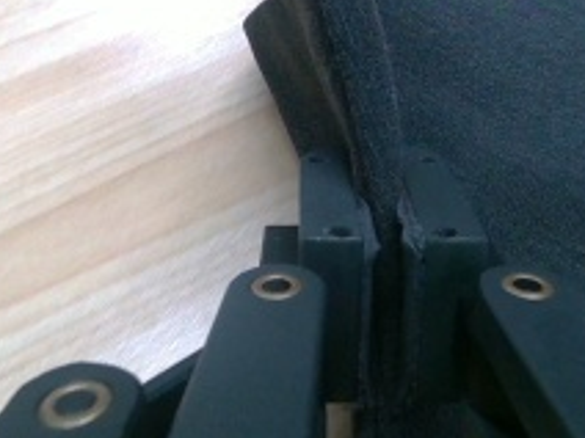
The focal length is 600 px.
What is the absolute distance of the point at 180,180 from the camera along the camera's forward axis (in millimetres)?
123

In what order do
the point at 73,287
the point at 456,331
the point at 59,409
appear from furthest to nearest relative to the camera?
the point at 73,287 → the point at 456,331 → the point at 59,409

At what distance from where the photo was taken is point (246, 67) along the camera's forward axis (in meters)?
0.136

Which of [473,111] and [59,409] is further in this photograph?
[473,111]

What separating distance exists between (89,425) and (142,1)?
0.116 metres

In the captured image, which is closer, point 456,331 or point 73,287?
point 456,331

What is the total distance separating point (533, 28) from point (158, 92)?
8.5 cm

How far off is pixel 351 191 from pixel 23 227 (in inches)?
2.64

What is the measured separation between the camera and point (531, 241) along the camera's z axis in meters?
0.108

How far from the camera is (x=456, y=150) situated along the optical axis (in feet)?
0.382

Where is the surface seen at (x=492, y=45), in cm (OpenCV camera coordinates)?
(4.4, -3.8, 12.8)

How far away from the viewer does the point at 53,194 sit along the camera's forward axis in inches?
4.84

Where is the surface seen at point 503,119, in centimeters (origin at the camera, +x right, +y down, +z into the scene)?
(4.3, -2.0, 11.9)

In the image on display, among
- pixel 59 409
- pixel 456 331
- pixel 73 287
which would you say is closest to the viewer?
pixel 59 409

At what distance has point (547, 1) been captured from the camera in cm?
13.5

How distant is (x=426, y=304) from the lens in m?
0.084

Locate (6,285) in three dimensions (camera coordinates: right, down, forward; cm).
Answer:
(-5.3, 1.2, 11.5)

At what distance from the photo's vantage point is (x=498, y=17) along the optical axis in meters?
0.132

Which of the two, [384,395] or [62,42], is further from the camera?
[62,42]

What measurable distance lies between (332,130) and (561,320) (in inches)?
2.06

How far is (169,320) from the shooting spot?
0.110 m

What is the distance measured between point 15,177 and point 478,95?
97mm

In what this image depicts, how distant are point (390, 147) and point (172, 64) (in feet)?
0.210
